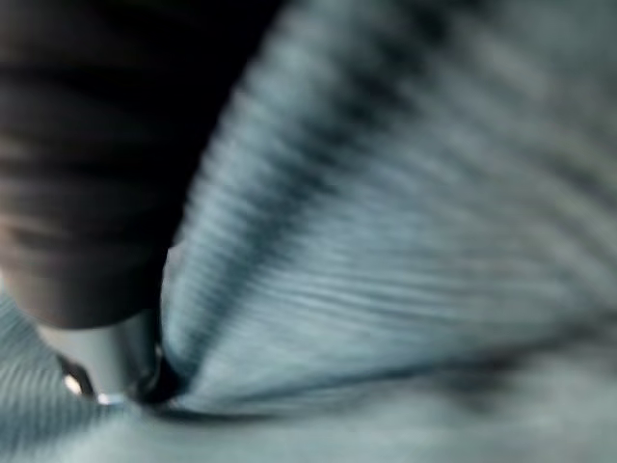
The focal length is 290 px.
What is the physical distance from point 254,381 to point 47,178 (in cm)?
9.2

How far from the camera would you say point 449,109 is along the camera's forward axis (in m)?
0.073

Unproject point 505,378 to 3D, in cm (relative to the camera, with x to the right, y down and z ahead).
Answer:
(6.8, 4.4, 9.6)

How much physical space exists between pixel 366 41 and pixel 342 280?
61 millimetres

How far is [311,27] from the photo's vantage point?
6.2 centimetres

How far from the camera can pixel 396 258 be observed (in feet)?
0.319

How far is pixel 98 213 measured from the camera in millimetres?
83

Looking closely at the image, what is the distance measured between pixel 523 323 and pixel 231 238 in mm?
95

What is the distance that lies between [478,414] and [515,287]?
0.048 metres

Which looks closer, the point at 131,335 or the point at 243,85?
the point at 243,85

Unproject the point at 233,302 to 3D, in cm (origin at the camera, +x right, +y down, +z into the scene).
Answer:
(-2.3, 2.0, 10.1)

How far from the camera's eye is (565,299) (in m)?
0.091

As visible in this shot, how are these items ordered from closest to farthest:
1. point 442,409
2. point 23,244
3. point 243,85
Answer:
point 243,85, point 23,244, point 442,409

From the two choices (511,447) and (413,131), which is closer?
(413,131)

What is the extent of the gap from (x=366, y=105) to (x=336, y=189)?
2.7cm

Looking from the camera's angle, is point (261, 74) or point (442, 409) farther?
point (442, 409)

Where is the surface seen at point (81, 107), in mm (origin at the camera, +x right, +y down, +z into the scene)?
(-52, -33, 70)

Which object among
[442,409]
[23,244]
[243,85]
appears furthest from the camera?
[442,409]

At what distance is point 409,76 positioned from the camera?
6.9 cm

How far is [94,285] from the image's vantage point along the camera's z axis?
88mm

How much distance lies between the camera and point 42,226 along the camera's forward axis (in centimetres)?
8.4

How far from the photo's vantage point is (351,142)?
0.061 m

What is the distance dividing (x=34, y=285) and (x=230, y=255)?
0.188ft
